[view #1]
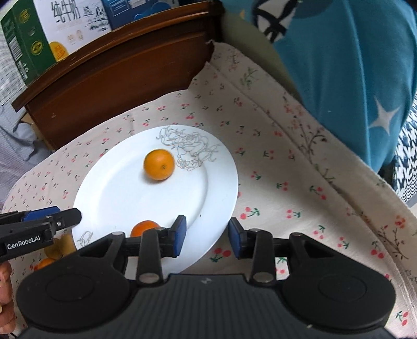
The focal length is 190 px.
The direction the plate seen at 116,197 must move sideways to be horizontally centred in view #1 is right.
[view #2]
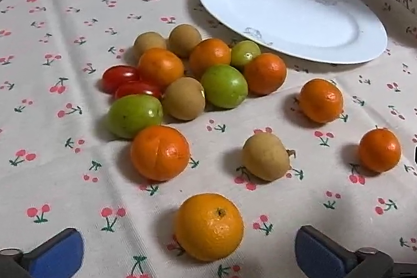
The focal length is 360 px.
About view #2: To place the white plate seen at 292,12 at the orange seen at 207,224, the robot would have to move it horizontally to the left in the image.
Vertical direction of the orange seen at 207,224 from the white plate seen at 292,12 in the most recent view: down
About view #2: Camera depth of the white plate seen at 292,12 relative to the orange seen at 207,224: farther.
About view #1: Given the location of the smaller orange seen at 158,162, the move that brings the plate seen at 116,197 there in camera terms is 5 cm right, 4 cm up and 0 cm forward.
